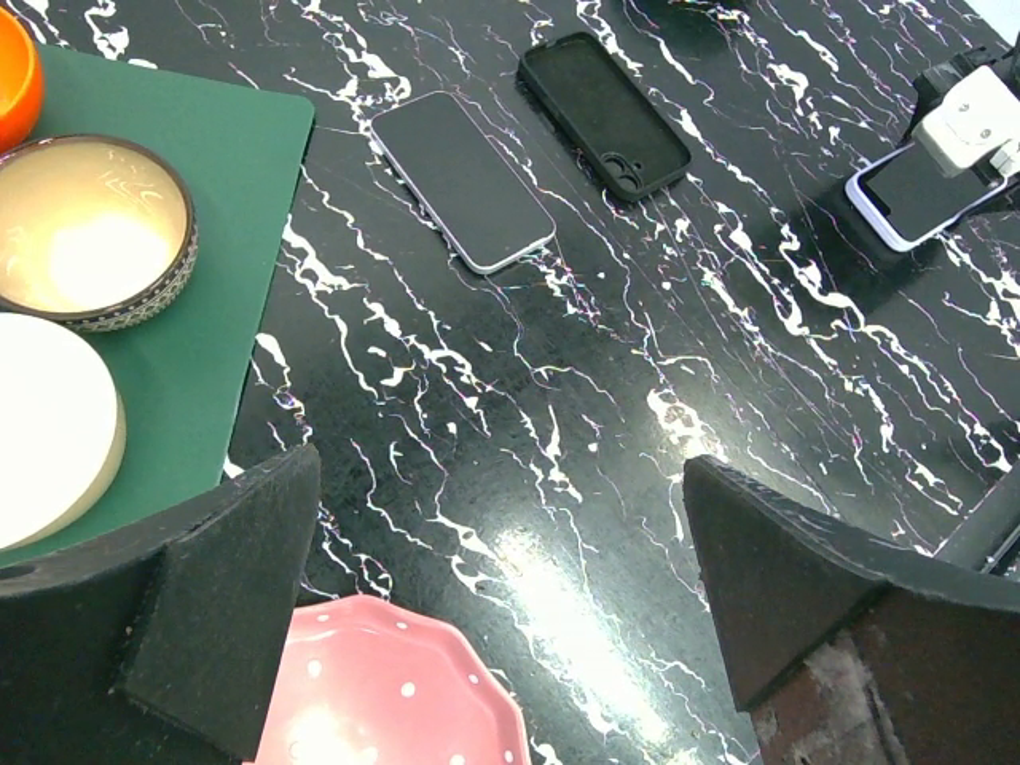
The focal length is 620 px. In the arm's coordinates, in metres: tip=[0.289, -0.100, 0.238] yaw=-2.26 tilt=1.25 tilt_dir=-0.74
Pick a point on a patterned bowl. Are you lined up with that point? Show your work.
Patterned bowl: pixel (98, 214)
Where the gripper would land if it went straight down: (441, 564)
Error right in the image ≈ -0.212 m
Error up in the image ≈ 0.184 m
Image right, in the arm's axes = (cos(yaw), sin(yaw)) = (cos(-2.26), sin(-2.26)) = (-0.636, -0.772)
Image up, in the arm's axes = (-sin(yaw), cos(yaw)) = (0.772, -0.636)
Move = error right × image right + error up × image up = -0.212 × (-0.636, -0.772) + 0.184 × (0.772, -0.636) = (0.277, 0.047) m
Goal = tip + move = (0.289, -0.100) + (0.277, 0.047) = (0.566, -0.053) m
Length of the move = √(0.277² + 0.047²) = 0.281 m
Lined up (within 0.02 m)? 0.281 ≥ 0.02, so no
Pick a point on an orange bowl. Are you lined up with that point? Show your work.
Orange bowl: pixel (29, 88)
Where the gripper would land if it went straight down: (441, 564)
Error right in the image ≈ -0.251 m
Error up in the image ≈ 0.245 m
Image right, in the arm's axes = (cos(yaw), sin(yaw)) = (cos(-2.26), sin(-2.26)) = (-0.636, -0.772)
Image up, in the arm's axes = (-sin(yaw), cos(yaw)) = (0.772, -0.636)
Move = error right × image right + error up × image up = -0.251 × (-0.636, -0.772) + 0.245 × (0.772, -0.636) = (0.349, 0.038) m
Goal = tip + move = (0.289, -0.100) + (0.349, 0.038) = (0.638, -0.062) m
Length of the move = √(0.349² + 0.038²) = 0.351 m
Lined up (within 0.02 m)? 0.351 ≥ 0.02, so no
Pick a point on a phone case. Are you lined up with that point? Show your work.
Phone case: pixel (590, 96)
Where the gripper would land if it went straight down: (441, 564)
Error right in the image ≈ 0.096 m
Error up in the image ≈ 0.360 m
Image right, in the arm's axes = (cos(yaw), sin(yaw)) = (cos(-2.26), sin(-2.26)) = (-0.636, -0.772)
Image up, in the arm's axes = (-sin(yaw), cos(yaw)) = (0.772, -0.636)
Move = error right × image right + error up × image up = 0.096 × (-0.636, -0.772) + 0.360 × (0.772, -0.636) = (0.217, -0.303) m
Goal = tip + move = (0.289, -0.100) + (0.217, -0.303) = (0.506, -0.403) m
Length of the move = √(0.217² + (-0.303)²) = 0.373 m
Lined up (within 0.02 m)? 0.373 ≥ 0.02, so no
